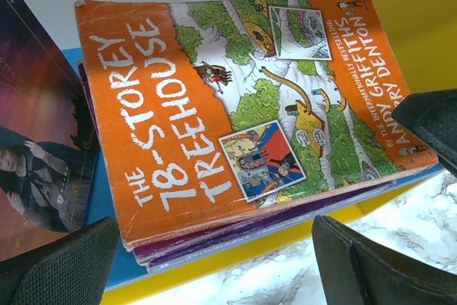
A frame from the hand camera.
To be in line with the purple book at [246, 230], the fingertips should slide 0.7 in right.
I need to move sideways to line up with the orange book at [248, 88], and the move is 0.7 in right.
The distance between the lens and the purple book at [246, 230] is 8.0 in.
